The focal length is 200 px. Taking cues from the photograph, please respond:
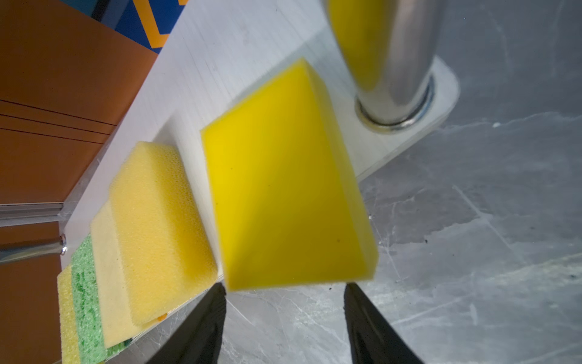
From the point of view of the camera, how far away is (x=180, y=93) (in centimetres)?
17.4

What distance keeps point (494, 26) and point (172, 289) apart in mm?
244

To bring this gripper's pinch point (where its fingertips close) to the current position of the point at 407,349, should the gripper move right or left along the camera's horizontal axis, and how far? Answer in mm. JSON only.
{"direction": "right", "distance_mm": 37}

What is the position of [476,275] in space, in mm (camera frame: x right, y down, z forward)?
(114, 55, 121)

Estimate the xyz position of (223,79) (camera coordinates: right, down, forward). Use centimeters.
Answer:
(-4.4, -6.5, 14.7)

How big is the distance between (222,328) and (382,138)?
106mm

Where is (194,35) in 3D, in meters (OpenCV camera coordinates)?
(-0.074, -0.109, 0.168)

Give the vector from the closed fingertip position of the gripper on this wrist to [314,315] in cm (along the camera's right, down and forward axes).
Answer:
(2.7, 5.9, 7.8)

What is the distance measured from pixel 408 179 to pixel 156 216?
173 millimetres

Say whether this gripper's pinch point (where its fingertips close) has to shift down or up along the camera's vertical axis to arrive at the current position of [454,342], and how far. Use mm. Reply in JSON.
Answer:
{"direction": "down", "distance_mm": 45}

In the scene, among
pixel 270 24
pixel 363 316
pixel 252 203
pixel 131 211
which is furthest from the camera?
pixel 131 211

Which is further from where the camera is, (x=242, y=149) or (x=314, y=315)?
(x=314, y=315)

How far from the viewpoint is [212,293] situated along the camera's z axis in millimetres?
83

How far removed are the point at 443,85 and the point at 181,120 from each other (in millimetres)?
175

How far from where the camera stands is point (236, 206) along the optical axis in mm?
101

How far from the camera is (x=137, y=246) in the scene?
148 millimetres

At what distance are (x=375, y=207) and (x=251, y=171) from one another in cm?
10.2

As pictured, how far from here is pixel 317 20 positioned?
0.360ft

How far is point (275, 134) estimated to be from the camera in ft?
0.298

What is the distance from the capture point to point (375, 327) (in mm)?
66

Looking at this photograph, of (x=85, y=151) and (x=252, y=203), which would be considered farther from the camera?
(x=85, y=151)

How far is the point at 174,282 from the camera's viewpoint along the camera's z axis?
125mm

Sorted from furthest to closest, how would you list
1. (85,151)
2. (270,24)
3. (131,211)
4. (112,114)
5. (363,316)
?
1. (85,151)
2. (112,114)
3. (131,211)
4. (270,24)
5. (363,316)

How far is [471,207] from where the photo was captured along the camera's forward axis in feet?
0.406

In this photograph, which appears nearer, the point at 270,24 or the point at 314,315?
the point at 270,24

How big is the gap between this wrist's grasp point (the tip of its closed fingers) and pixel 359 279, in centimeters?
3.8

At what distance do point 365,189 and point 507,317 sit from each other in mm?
99
